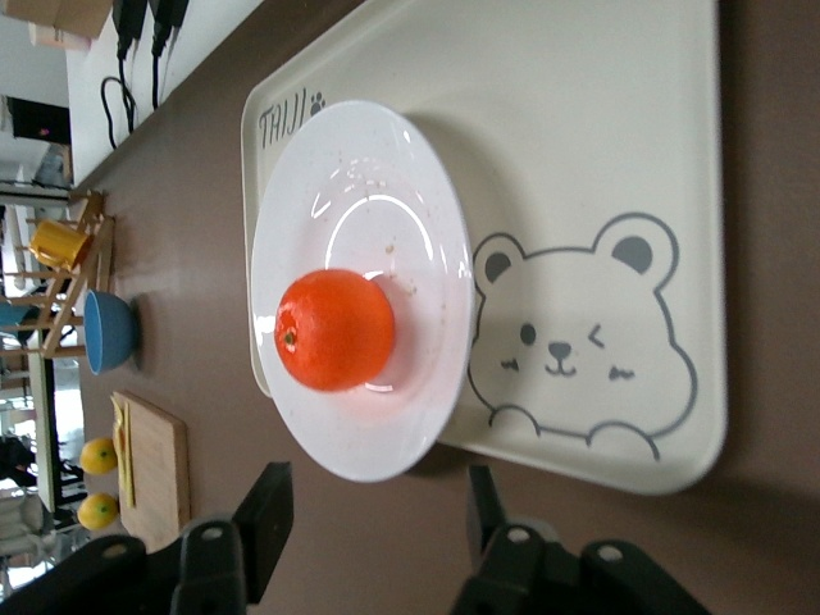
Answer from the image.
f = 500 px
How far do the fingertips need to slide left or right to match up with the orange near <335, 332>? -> The side offset from the fingertips to the orange near <335, 332> works out to 2.9 cm to the left.
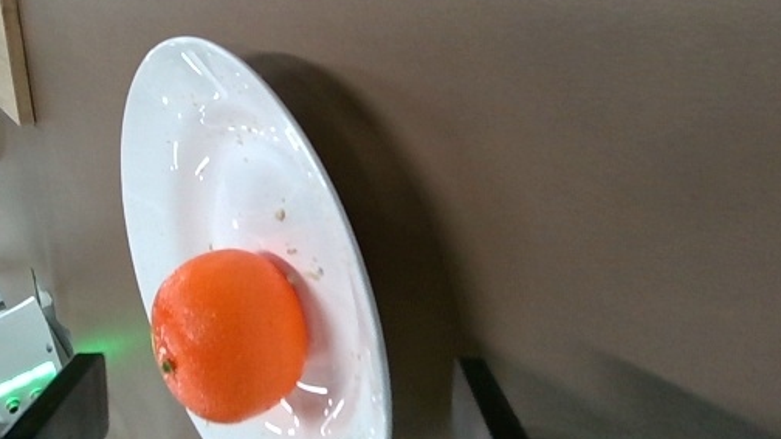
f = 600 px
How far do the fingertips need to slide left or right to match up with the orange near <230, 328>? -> The side offset from the fingertips to the orange near <230, 328> works out to 2.6 cm to the left.
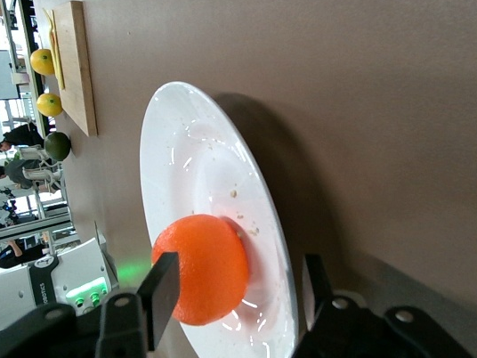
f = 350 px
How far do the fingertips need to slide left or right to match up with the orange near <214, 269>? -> The side offset from the fingertips to the orange near <214, 269> works out to 2.0 cm to the left.
